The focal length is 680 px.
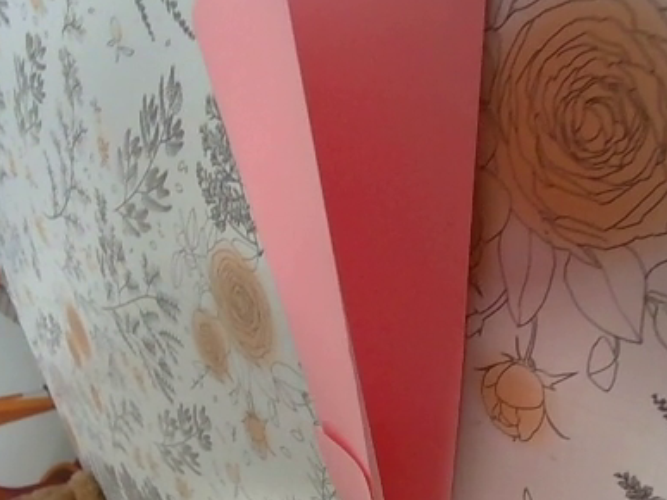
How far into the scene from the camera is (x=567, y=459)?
125mm

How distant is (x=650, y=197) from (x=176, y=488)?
0.336 meters

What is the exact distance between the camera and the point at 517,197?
0.119m

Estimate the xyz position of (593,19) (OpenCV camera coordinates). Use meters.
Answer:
(0.038, -0.033, 0.098)

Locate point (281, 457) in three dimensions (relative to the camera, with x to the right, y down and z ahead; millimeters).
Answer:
(-18, 74, 238)

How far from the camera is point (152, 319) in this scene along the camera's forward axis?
1.024 ft

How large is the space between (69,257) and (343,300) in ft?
1.066

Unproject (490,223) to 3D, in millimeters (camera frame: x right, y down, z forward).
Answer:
(29, -5, 126)

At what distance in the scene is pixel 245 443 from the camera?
0.263 metres

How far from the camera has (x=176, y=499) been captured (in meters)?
0.379

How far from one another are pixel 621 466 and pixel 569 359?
0.021 m

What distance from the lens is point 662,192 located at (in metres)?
0.096

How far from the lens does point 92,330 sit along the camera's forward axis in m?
0.418

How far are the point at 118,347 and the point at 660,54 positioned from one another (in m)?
0.342

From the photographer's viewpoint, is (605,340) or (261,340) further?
(261,340)

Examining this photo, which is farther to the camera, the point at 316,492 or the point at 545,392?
the point at 316,492

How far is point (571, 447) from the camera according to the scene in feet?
0.406

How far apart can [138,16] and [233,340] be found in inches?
4.34

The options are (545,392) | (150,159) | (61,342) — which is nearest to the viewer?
(545,392)

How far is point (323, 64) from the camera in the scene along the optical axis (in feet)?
0.380

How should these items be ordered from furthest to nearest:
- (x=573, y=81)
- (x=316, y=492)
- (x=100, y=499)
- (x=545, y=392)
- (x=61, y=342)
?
(x=100, y=499) → (x=61, y=342) → (x=316, y=492) → (x=545, y=392) → (x=573, y=81)

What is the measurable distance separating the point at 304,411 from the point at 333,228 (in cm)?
11.0

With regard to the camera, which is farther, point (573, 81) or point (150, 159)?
point (150, 159)
